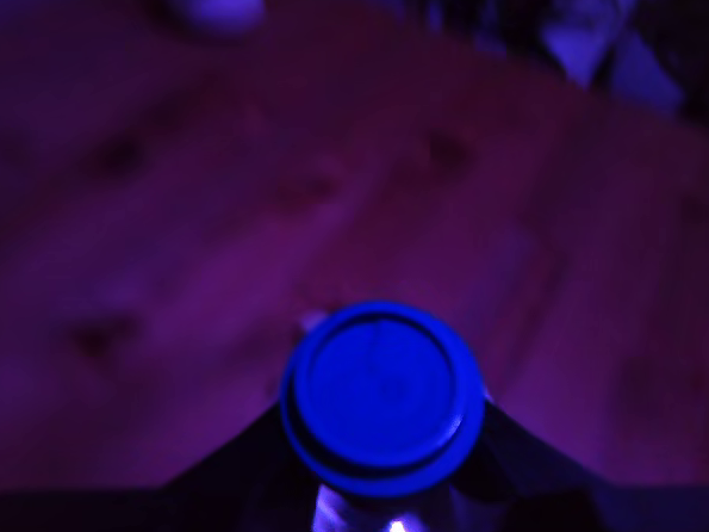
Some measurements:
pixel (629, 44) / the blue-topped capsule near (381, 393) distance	221.7 cm
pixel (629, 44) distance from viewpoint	191.4 cm
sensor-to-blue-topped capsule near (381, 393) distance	9.3 cm
